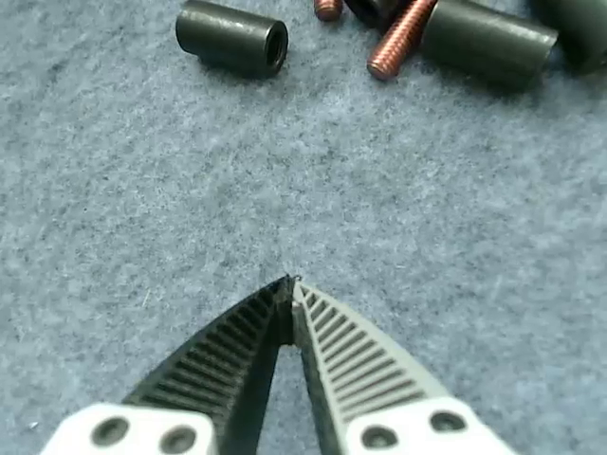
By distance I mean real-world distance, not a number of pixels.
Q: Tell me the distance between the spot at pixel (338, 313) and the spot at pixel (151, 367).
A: Looks like 79 millimeters.
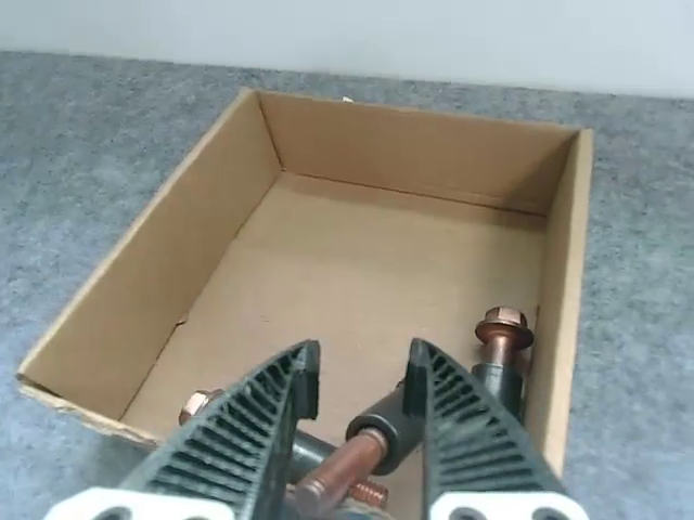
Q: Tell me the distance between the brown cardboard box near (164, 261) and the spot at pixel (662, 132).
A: Looks like 251 millimeters.
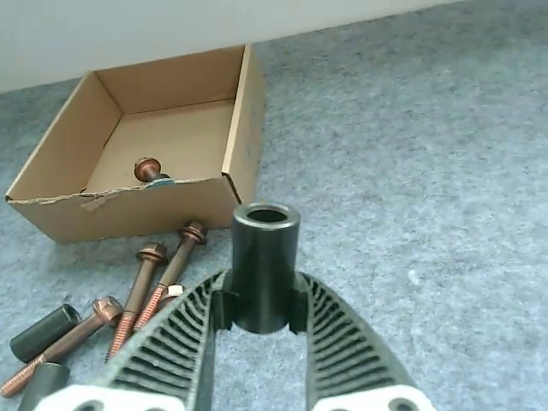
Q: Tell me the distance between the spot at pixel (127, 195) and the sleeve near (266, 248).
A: Looks like 166 millimeters.
